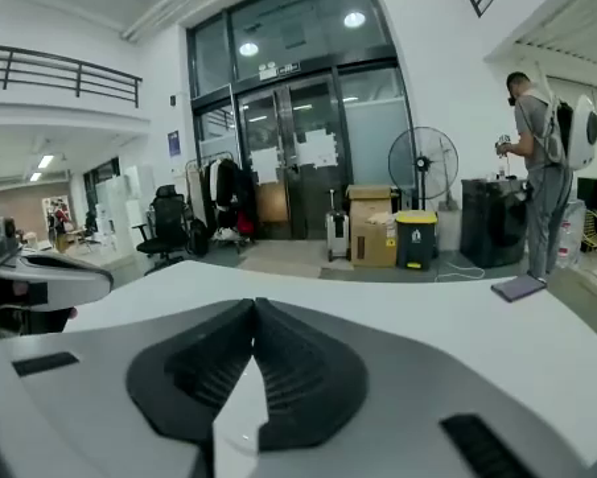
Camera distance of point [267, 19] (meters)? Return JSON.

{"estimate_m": 2.146}

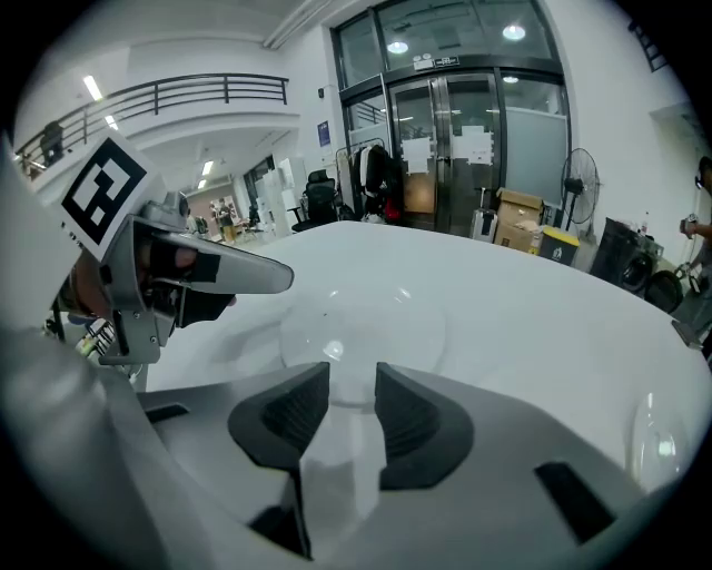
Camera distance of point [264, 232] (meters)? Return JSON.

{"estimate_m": 5.020}

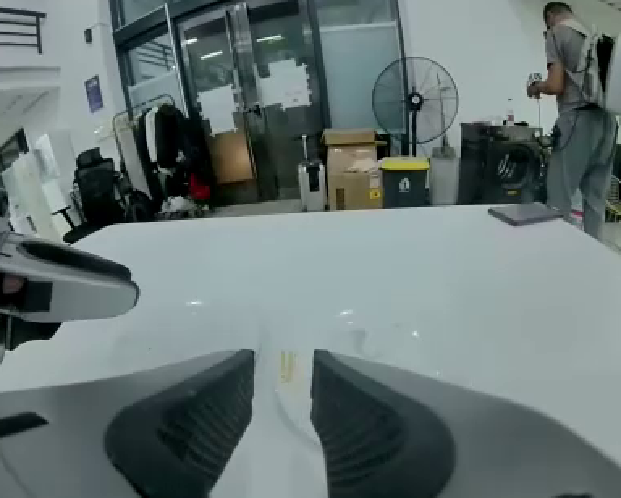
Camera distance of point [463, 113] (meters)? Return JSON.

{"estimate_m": 2.098}

